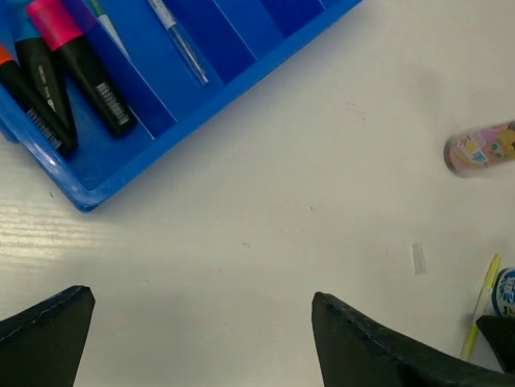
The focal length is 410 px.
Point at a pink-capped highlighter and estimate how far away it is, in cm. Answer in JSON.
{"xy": [66, 41], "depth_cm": 29.0}
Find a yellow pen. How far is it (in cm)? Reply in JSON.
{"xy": [493, 268], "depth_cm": 47.3}
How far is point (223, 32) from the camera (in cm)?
31.1
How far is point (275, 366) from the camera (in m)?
0.38
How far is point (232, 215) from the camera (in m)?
0.36
